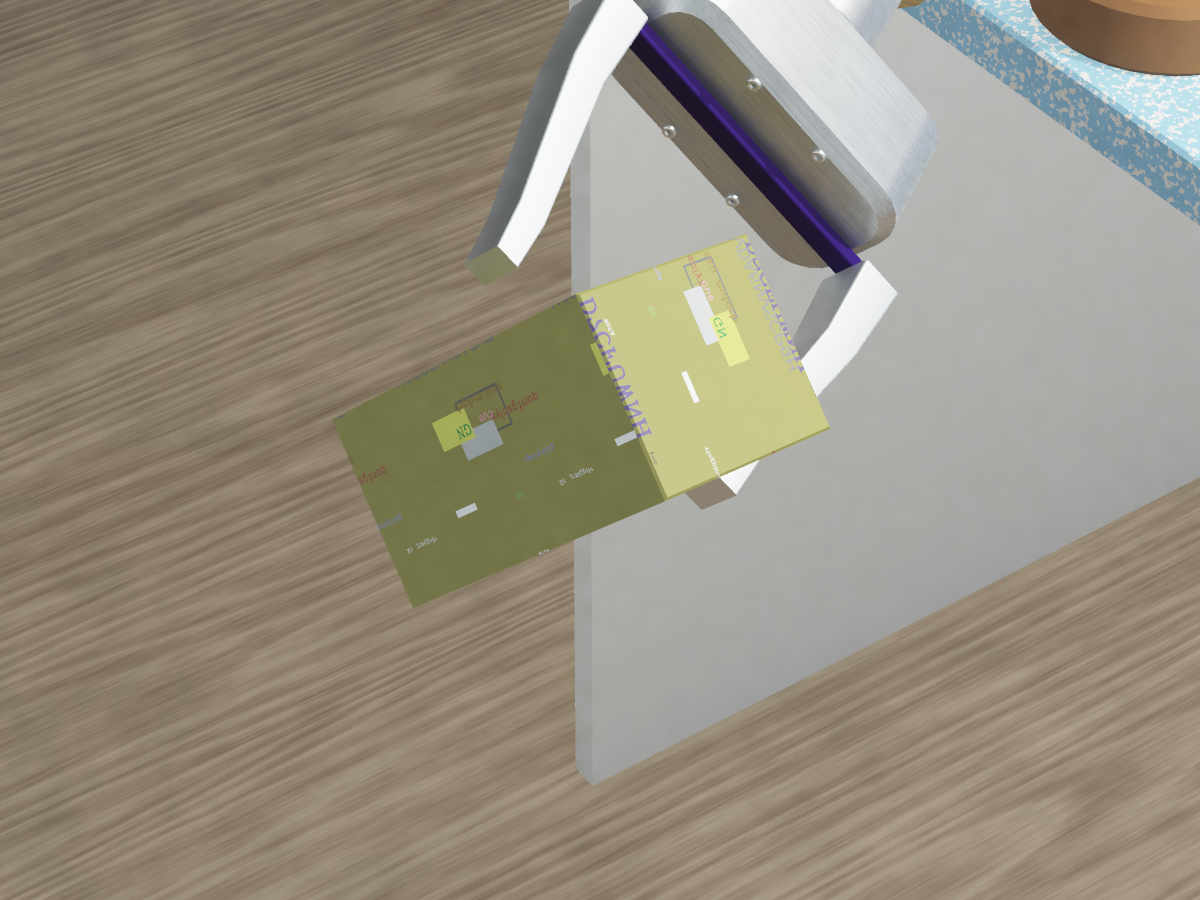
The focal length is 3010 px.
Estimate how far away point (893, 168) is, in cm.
103.6
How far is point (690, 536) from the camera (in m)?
1.924
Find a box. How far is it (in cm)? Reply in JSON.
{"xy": [580, 418], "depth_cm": 88.5}
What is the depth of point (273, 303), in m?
2.406
